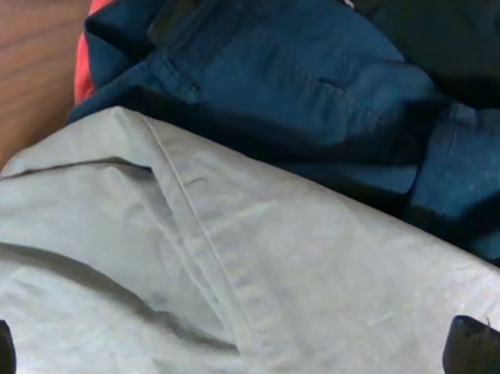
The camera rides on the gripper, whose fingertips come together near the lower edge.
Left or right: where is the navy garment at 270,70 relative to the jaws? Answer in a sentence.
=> To reach the navy garment at 270,70, the hand has to go right.
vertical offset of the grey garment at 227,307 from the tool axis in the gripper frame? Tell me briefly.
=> Move 7.3 centimeters down.
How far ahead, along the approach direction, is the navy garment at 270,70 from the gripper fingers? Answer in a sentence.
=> Along the gripper's pointing direction, the navy garment at 270,70 lies ahead of the fingertips by 21.2 centimeters.
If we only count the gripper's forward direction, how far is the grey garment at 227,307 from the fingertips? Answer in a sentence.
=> In the pointing direction, the distance still to close between the jaws and the grey garment at 227,307 is 10.7 centimeters.
